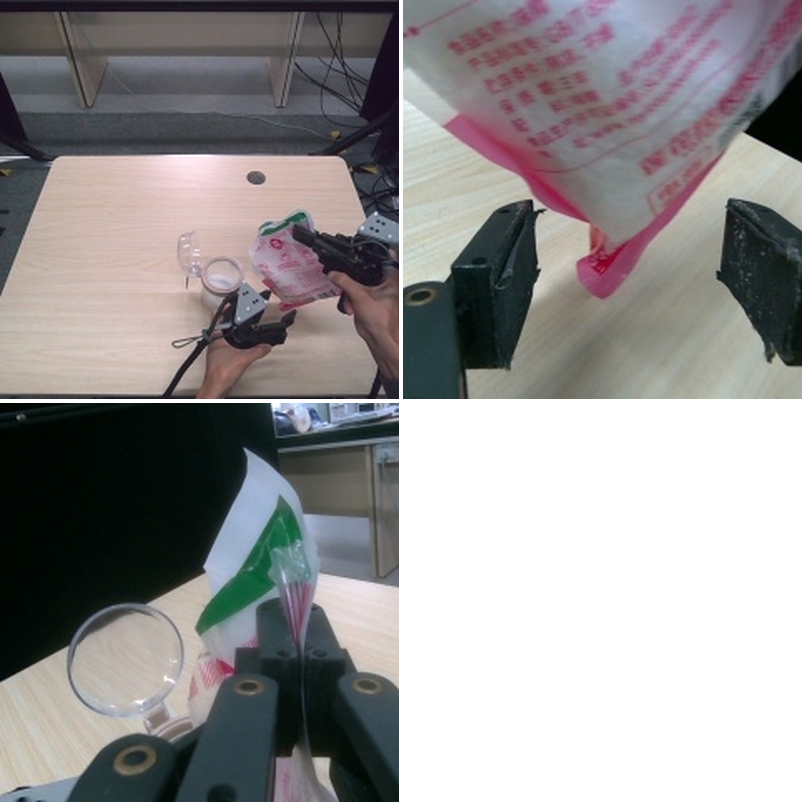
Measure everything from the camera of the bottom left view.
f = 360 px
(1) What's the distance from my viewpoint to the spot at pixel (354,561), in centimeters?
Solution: The depth is 192.7 cm.
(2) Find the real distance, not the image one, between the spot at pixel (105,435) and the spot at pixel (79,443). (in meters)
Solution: approx 0.084 m
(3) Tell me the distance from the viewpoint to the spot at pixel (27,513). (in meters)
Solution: Somewhere near 1.043 m.
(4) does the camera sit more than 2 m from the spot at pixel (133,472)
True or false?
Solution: False
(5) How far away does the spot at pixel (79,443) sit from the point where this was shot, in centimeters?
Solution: It's roughly 109.4 cm from the lens.
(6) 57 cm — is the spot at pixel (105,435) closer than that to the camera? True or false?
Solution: False
